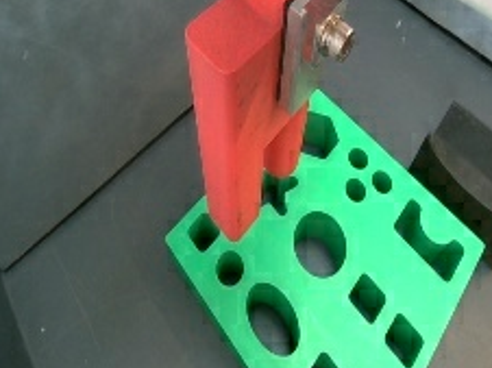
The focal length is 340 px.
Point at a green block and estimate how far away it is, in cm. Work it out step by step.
Position in the image: (347, 332)
Edge pixels: (244, 362), (422, 185)
Apparent size = sqrt((422 - 244)^2 + (362 - 185)^2) = 251 px
True size: about 23.4 cm
Distance from the camera = focal length * true size / apparent size = 340 * 23.4 / 251 = 31.7 cm
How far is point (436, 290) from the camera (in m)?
0.32
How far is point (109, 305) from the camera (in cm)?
36.7
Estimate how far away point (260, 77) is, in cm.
13.0
